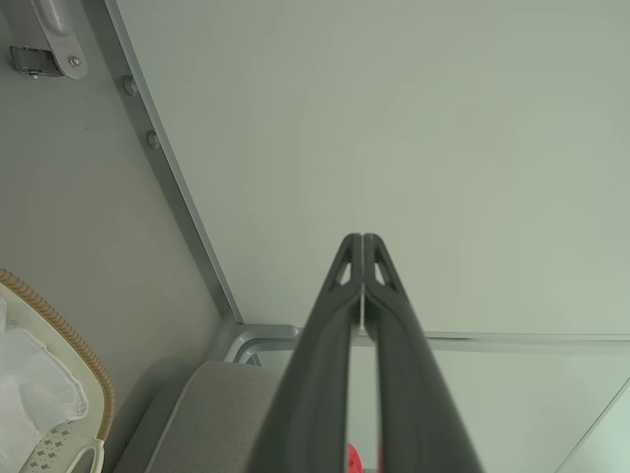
### Less than 0.26 m from the camera: is that where the spot at [258, 414] is? Write 1 for yes and 0 for no.
0

### What distance separates the spot at [535, 222] from the camera? Tell me briefly.
0.587 m or so.

### Depth estimate for the spot at [440, 113], please. Answer in a sentence.
The spot at [440, 113] sits about 0.511 m away.

